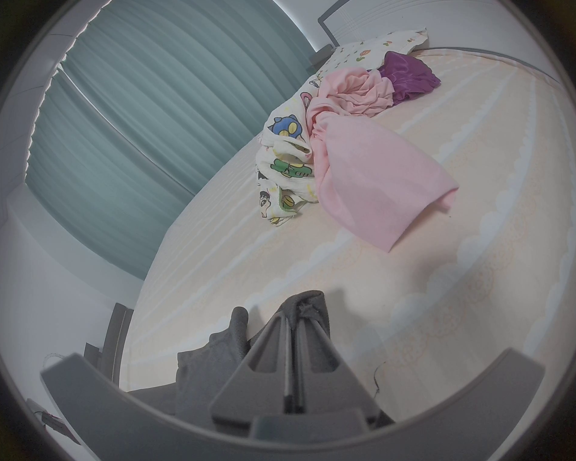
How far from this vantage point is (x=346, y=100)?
0.696 ft

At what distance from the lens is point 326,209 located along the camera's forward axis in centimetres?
14.6

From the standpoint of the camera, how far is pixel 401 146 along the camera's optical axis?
91 mm

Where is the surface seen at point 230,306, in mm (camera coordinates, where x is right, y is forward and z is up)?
(-69, 170, -90)

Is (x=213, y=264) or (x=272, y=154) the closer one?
(x=272, y=154)

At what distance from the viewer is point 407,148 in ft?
0.29

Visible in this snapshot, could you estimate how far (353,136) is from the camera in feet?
0.38

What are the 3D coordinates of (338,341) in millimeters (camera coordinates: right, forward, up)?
(33, 89, -74)

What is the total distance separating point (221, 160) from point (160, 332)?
1361 millimetres

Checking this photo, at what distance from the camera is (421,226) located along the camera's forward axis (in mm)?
96

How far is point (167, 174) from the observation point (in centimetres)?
120.3

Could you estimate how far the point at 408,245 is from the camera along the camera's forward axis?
96 mm

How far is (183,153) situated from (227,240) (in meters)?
1.37

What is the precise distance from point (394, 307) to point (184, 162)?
1619 millimetres

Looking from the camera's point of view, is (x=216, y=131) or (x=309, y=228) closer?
(x=309, y=228)

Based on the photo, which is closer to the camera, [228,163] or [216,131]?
[228,163]

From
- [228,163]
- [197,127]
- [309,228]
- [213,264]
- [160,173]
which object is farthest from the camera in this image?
[160,173]

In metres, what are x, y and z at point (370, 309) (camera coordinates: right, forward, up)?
(0.054, 0.090, -0.052)

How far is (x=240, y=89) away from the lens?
97.8cm

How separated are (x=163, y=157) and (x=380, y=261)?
5.511 feet

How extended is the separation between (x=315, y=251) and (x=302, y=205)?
0.231ft

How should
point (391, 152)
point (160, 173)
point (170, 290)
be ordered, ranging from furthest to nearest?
point (160, 173)
point (170, 290)
point (391, 152)

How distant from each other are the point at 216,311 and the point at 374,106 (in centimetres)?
40.6
